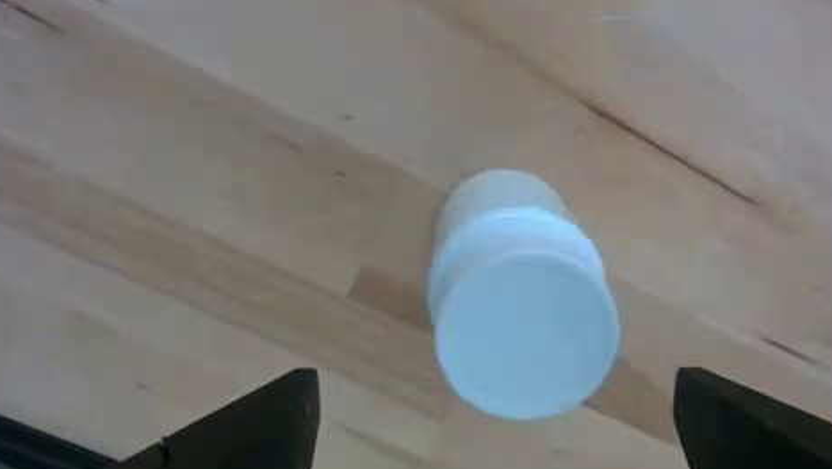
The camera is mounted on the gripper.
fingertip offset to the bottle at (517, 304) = Right: 0.000 m, then up: 0.018 m, then forward: 0.004 m.
